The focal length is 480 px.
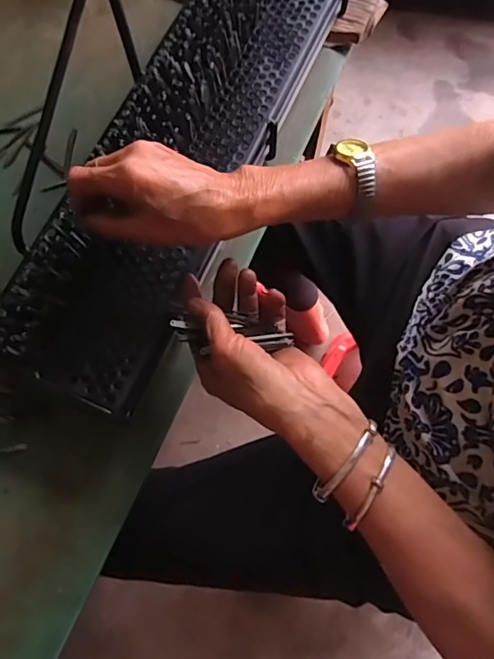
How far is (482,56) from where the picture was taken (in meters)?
1.304

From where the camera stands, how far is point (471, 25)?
132.7cm

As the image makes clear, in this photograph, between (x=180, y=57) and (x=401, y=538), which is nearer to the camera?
(x=401, y=538)

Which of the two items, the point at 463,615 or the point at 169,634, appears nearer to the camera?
the point at 463,615

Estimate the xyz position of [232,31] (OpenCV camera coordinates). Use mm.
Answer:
(-16, -301, 461)

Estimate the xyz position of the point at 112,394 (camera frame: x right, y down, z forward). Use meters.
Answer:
(-0.109, 0.050, 0.390)

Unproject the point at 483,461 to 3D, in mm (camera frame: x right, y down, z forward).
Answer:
(171, 93, 370)

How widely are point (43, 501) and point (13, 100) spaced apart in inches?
17.57

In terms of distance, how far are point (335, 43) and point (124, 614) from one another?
0.989m

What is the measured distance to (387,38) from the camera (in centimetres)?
130.9

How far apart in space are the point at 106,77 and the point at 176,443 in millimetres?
726

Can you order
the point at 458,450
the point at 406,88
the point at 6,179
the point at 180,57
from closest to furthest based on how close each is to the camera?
the point at 458,450 → the point at 180,57 → the point at 6,179 → the point at 406,88

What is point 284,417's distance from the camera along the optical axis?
1.014ft

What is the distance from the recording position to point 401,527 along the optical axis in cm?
30.3

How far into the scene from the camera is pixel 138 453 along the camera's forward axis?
0.442 meters

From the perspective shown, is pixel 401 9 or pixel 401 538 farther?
pixel 401 9

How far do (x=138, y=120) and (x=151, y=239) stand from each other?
16.2cm

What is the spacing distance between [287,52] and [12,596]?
0.560m

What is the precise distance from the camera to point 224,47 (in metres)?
0.457

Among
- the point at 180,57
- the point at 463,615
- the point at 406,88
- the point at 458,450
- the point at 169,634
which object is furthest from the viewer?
the point at 406,88

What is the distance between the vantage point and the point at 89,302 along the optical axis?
405 mm

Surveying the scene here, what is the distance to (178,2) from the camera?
22.78 inches

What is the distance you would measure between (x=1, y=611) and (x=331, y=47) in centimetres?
66.1
